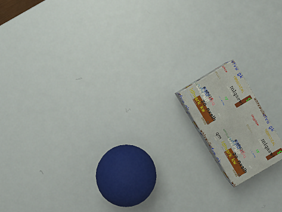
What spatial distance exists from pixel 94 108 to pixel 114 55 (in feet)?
0.201

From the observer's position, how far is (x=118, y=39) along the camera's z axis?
29.8cm

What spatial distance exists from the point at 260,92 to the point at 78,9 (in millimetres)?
212

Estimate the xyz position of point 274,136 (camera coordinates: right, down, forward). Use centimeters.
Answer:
(12.9, 2.9, 27.3)

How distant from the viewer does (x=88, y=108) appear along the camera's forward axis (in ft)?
0.990

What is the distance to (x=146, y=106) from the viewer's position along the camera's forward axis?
301 mm

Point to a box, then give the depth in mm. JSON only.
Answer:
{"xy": [232, 123], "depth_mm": 273}

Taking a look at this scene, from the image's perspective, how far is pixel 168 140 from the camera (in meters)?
0.302

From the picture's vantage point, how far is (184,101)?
10.71 inches

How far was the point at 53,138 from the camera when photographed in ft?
0.996

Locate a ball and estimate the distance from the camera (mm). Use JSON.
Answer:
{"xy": [126, 175], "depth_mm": 246}

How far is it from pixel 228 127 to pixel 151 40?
0.119m

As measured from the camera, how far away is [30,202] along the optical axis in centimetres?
30.7

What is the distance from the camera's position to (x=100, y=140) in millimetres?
303

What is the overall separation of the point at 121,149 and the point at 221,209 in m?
0.135

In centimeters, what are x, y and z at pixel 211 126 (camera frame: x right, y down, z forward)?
(6.8, 2.0, 27.3)
